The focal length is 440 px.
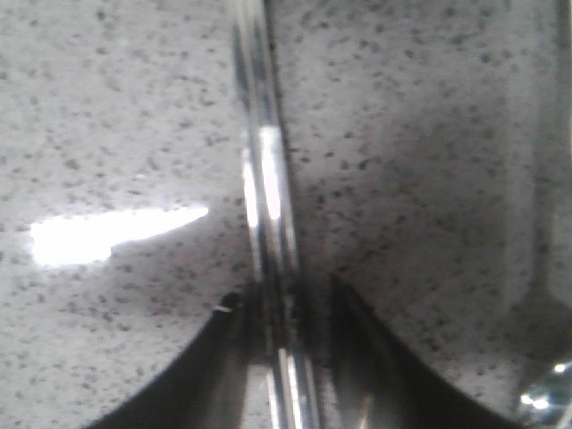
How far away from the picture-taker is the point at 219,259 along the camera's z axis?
12.1cm

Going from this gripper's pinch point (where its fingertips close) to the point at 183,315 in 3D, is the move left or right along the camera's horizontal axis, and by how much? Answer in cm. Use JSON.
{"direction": "left", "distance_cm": 3.1}

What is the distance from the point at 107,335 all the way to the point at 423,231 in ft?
0.305

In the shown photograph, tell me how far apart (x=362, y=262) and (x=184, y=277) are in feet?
0.162

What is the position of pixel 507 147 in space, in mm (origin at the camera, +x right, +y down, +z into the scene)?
(58, -15, 115)

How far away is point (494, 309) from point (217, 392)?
0.285 ft

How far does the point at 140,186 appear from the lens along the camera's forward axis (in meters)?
0.117

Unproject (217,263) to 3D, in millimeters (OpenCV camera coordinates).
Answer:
(-18, 16, 122)

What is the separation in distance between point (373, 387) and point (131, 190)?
0.078 m

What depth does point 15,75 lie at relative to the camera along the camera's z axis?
0.365 feet

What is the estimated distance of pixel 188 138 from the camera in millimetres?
114

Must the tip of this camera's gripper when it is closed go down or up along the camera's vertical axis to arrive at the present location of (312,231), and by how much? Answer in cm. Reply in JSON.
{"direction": "up", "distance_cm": 2.4}

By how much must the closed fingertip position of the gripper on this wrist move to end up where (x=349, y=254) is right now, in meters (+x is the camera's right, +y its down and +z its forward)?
(0.015, -0.018, 0.005)

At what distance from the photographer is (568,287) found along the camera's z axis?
0.404 ft

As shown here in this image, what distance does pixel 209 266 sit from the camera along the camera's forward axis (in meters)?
0.122

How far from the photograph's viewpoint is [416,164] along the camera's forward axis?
0.116 meters

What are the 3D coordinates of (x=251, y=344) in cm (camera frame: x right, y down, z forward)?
(-0.9, 3.9, 12.2)

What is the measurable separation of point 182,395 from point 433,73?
9.3 cm

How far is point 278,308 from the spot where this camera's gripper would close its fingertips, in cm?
0.9

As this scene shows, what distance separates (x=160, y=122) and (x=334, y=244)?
0.184 feet

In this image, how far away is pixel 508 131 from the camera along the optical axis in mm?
114

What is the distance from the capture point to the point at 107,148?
11.5 centimetres
